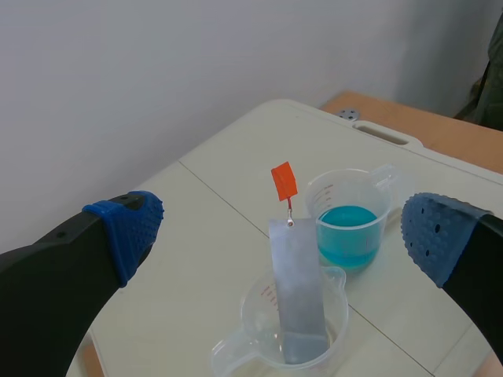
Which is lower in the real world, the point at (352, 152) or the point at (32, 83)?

the point at (352, 152)

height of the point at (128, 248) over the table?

26.9 cm

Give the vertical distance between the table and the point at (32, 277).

29.2 cm

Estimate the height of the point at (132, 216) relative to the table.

27.5 cm

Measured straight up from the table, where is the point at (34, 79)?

20.8 cm

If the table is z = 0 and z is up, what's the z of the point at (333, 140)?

0.0 cm

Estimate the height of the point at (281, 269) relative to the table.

9.2 cm

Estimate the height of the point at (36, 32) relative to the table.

26.8 cm

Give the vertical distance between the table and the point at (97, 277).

27.4 cm

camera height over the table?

33.4 cm

